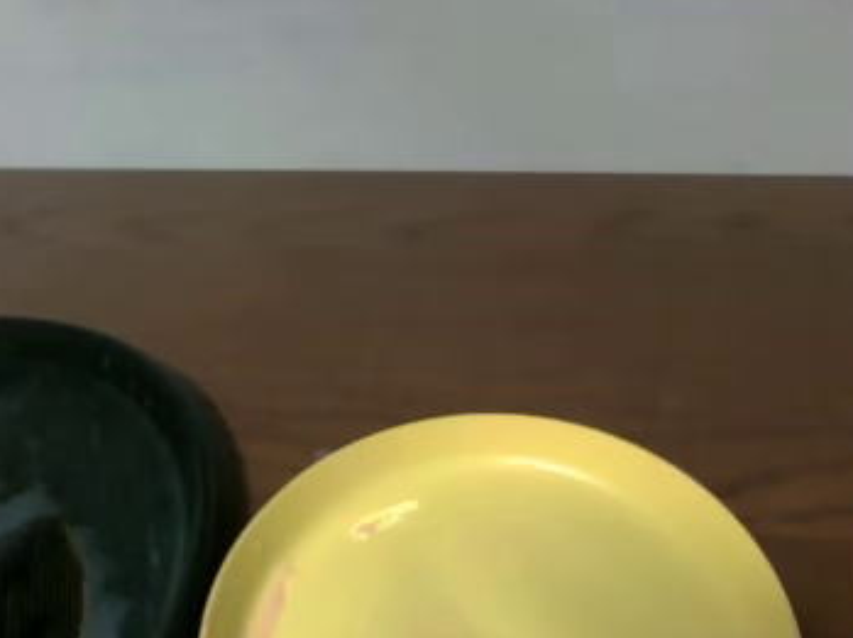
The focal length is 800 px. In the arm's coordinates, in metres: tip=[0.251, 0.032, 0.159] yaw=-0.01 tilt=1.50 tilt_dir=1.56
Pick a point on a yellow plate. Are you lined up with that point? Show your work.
Yellow plate: at (492, 570)
Where the gripper would land if lowered straight down: below the image
Gap right in the image ≈ 0.006 m
Gap up in the image ≈ 0.137 m
Image right, in the arm's axes = (cos(yaw), sin(yaw)) = (cos(-0.01), sin(-0.01)) = (1.000, -0.010)
Image up, in the arm's axes = (-sin(yaw), cos(yaw)) = (0.010, 1.000)
Move = gap right × image right + gap up × image up = 0.006 × (1.000, -0.010) + 0.137 × (0.010, 1.000) = (0.007, 0.137) m
Target = tip + move = (0.251, 0.032) + (0.007, 0.137) = (0.258, 0.169) m
Distance to move = √(0.007² + 0.137²) = 0.137 m
Lined up (within 0.02 m)? 0.137 ≥ 0.02, so no
